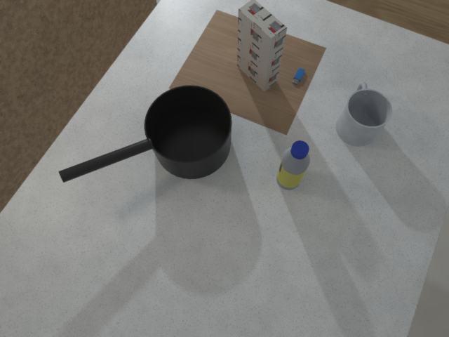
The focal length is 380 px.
* **sensor-to-pot @ <177, 135> distance:** 0.82m
* **depth to the bottle @ <293, 166>:** 0.67m
* **spatial distance the pot @ <177, 135> to the bottle @ <293, 166>:** 0.28m
* **the box @ <259, 44> observed depth:** 0.74m
* **distance between the point at <377, 117> and the box @ <259, 44>:** 0.30m
* **the point at <417, 219> camera distance:** 0.74m
* **the mug @ <365, 113> depth estimate:** 0.83m
* **measured depth of the point at <267, 57>:** 0.75m
